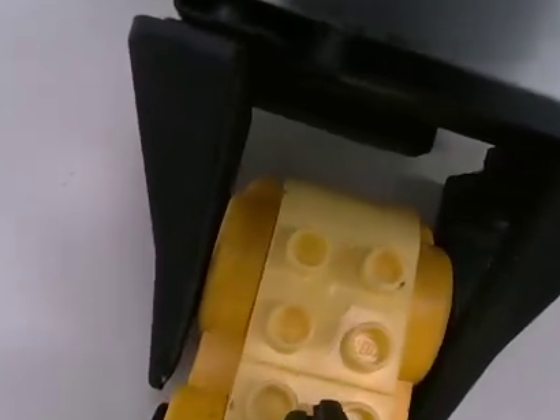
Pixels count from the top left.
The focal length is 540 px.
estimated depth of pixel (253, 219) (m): 0.12
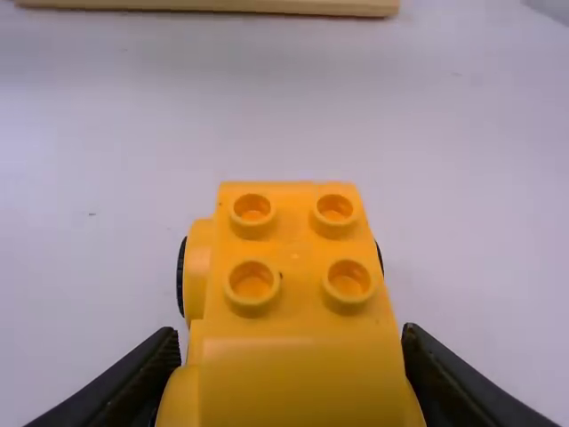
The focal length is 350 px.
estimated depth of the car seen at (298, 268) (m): 0.07
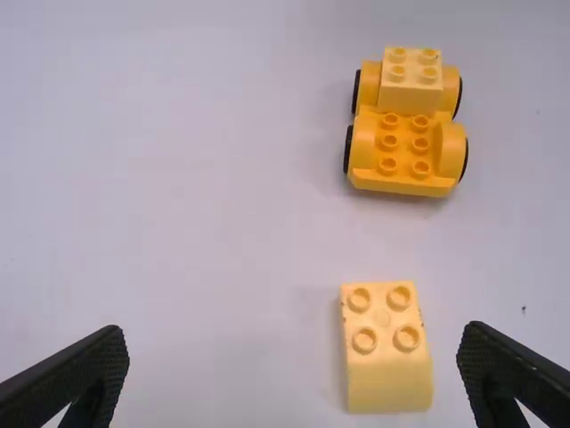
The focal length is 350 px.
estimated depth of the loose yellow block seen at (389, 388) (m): 0.13
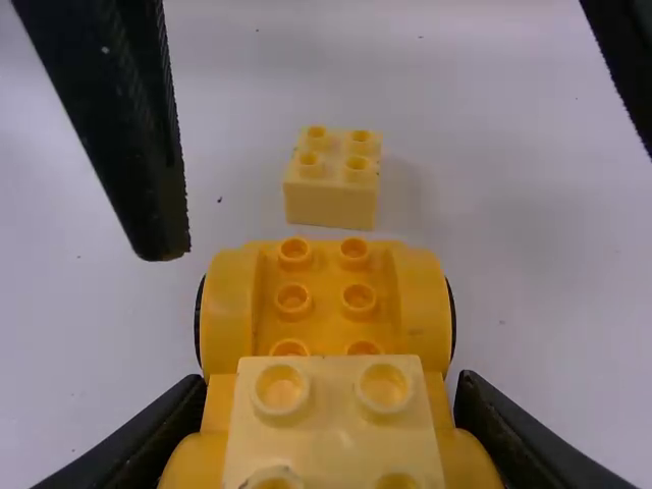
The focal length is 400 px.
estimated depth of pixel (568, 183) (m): 0.17
